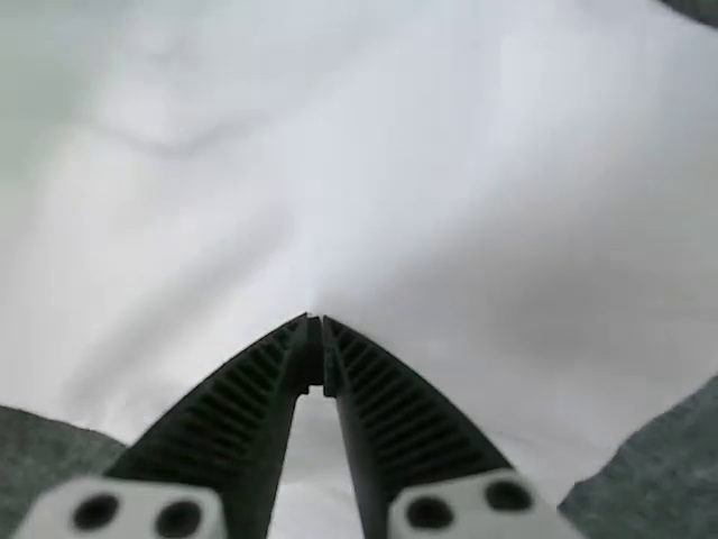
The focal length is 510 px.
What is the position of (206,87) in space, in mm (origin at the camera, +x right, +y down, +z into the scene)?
(-36, -43, 125)

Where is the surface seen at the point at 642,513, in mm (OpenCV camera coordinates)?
(100, 86, 175)

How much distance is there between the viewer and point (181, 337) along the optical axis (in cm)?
15.3

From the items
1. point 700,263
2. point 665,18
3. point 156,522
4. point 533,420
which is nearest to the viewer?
point 156,522

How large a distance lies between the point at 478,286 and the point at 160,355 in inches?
3.81

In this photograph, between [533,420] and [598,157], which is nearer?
[598,157]

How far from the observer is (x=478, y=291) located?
142mm

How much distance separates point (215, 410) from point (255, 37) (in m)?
0.084

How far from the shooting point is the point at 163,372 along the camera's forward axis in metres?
0.158

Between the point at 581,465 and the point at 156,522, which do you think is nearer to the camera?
the point at 156,522

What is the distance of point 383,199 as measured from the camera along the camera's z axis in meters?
0.133

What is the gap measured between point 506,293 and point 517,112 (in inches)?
1.91

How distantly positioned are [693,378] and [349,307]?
0.104 m

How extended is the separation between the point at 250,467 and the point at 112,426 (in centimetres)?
10.5

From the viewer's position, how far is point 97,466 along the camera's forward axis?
17.4cm

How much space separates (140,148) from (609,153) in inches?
4.66

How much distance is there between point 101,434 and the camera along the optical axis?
16.8cm

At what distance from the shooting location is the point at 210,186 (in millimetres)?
134

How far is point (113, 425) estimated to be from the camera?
16.7cm

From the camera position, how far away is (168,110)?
0.127 m

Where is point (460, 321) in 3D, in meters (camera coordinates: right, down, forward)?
(0.031, 0.017, 0.146)

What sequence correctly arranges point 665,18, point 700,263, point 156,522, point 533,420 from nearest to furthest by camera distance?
point 156,522
point 665,18
point 700,263
point 533,420

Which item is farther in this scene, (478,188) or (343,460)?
(343,460)
